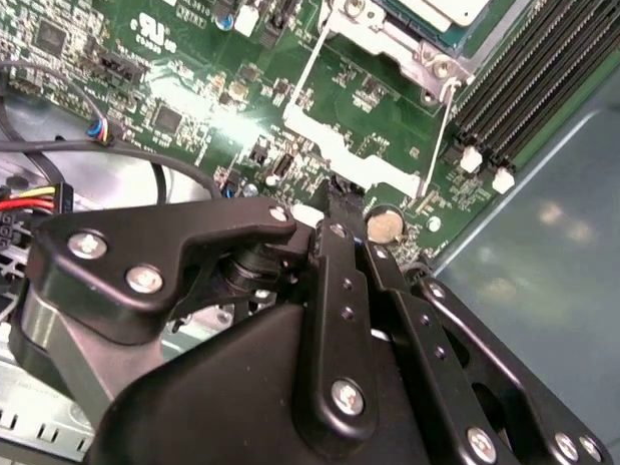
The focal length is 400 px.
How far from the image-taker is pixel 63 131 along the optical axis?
8.13 inches

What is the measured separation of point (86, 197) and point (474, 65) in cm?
21.7

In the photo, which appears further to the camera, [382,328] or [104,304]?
[382,328]

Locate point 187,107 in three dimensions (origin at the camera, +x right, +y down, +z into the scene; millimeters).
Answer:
(-58, -59, 187)

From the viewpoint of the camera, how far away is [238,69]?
0.583 ft

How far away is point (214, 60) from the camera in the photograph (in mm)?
176

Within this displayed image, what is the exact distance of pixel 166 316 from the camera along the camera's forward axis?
0.071 meters

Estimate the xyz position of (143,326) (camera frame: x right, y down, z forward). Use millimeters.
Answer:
(-28, 16, 67)

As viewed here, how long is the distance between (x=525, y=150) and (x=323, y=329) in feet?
0.548

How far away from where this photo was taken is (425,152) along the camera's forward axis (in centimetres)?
19.7

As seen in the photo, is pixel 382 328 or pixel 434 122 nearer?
pixel 382 328

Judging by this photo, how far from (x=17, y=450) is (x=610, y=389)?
348mm

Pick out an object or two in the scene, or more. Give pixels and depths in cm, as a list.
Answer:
- cpu cover (343,141): 19.4 cm

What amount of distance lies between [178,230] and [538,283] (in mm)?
193

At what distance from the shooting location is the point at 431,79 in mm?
172

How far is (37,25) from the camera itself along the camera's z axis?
0.169 m

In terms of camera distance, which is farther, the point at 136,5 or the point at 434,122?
the point at 434,122

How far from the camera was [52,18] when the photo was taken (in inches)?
6.58
